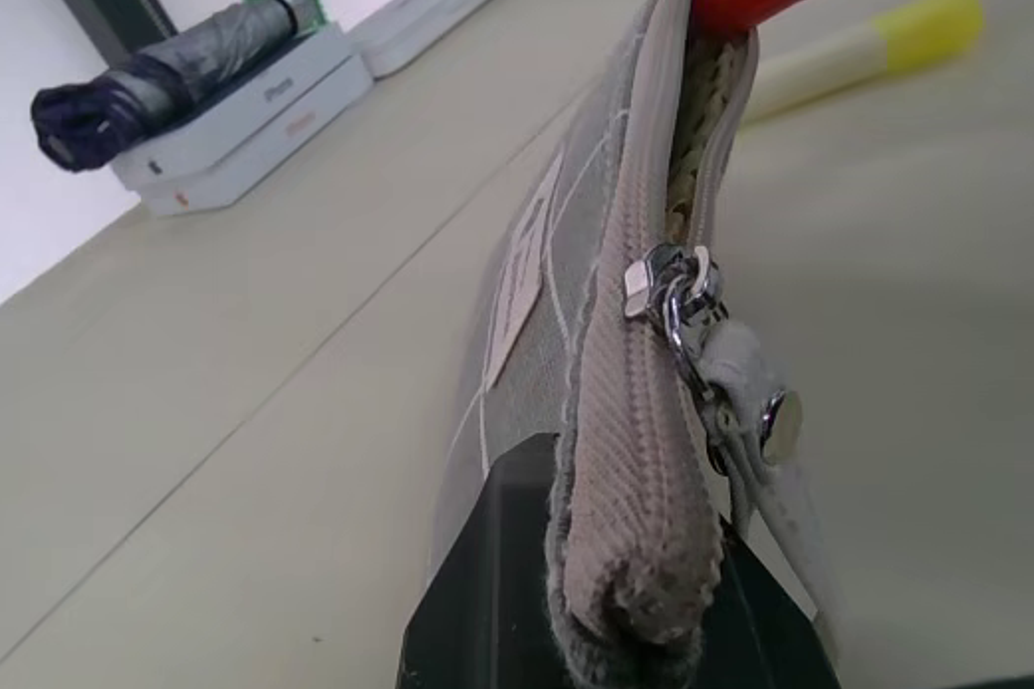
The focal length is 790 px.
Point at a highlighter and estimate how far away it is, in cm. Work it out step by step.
Pixel: (858, 52)
Endpoints: (849, 31), (870, 83)
Apparent span = √((870 − 849)² + (83 − 31)²) = 56 px
Real span ≈ 2.1 cm
Depth = focal length × real span ÷ apparent span = 790 × 2.1 ÷ 56 = 29.6 cm
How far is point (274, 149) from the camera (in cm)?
53.5
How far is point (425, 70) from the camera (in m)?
0.578
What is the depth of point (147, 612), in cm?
22.6
